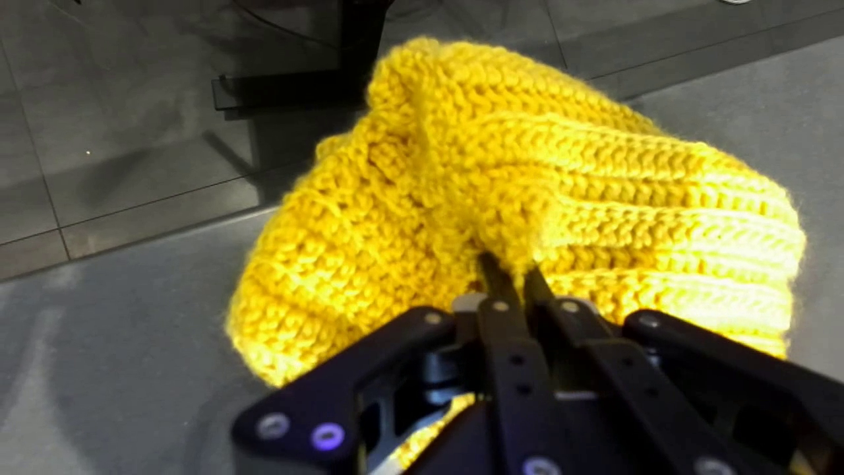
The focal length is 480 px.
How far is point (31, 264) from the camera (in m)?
0.984
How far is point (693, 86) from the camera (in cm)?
22.2
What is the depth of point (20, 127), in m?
0.991
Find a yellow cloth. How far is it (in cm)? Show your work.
Location: (370, 231)
Edges: (272, 216), (783, 187)
Size in the image = √((783 - 272)² + (216 - 187)²) = 512 px
Physical size ≈ 19.6 cm
Depth = focal length × physical size / size in the image = 480 × 19.6 / 512 = 18.4 cm
